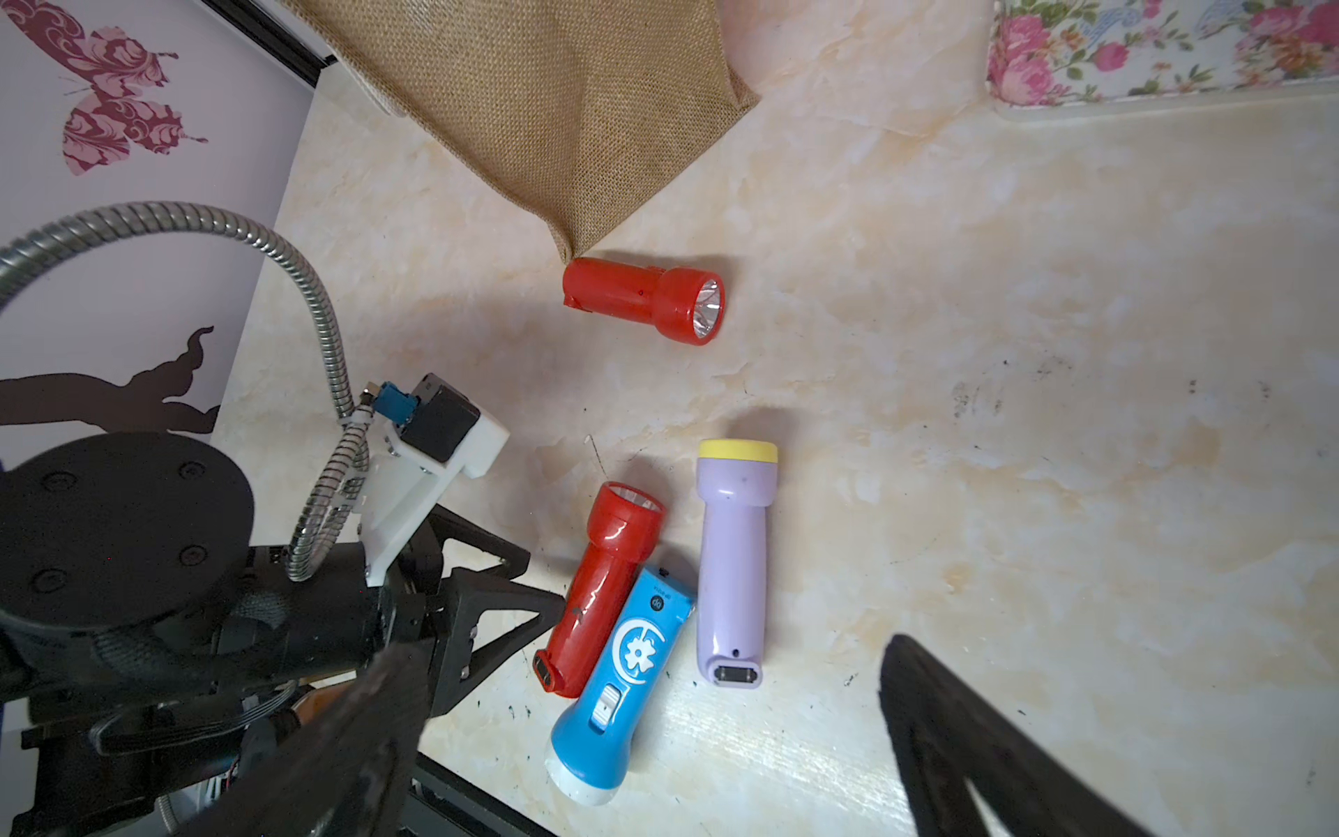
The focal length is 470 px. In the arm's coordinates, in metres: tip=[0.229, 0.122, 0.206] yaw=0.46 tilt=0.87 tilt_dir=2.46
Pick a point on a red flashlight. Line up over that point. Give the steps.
Red flashlight: pixel (625, 521)
Where the gripper would land: (808, 602)
Offset right in the image ≈ -0.100 m
Offset up in the image ≈ 0.041 m
Image right, in the arm's axes = (cos(yaw), sin(yaw)) = (cos(0.46), sin(0.46)) = (0.896, 0.444)
Image up, in the arm's axes = (-sin(yaw), cos(yaw)) = (-0.444, 0.896)
Move = offset right × image right + offset up × image up = -0.100 × (0.896, 0.444) + 0.041 × (-0.444, 0.896) = (-0.108, -0.008) m
Goal = tip + move = (0.229, 0.122) + (-0.108, -0.008) = (0.121, 0.114) m
Distance to move = √((-0.108)² + (-0.008)²) = 0.108 m
Lined up already (within 0.02 m)? 0.108 ≥ 0.02, so no
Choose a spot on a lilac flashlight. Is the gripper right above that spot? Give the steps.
Lilac flashlight: pixel (736, 463)
Where the gripper would land: (808, 602)
Offset right in the image ≈ -0.026 m
Offset up in the image ≈ 0.069 m
Image right, in the arm's axes = (cos(yaw), sin(yaw)) = (cos(0.46), sin(0.46)) = (0.896, 0.444)
Image up, in the arm's axes = (-sin(yaw), cos(yaw)) = (-0.444, 0.896)
Move = offset right × image right + offset up × image up = -0.026 × (0.896, 0.444) + 0.069 × (-0.444, 0.896) = (-0.054, 0.050) m
Goal = tip + move = (0.229, 0.122) + (-0.054, 0.050) = (0.175, 0.172) m
Distance to move = √((-0.054)² + 0.050²) = 0.074 m
Lined up (within 0.02 m)? 0.074 ≥ 0.02, so no
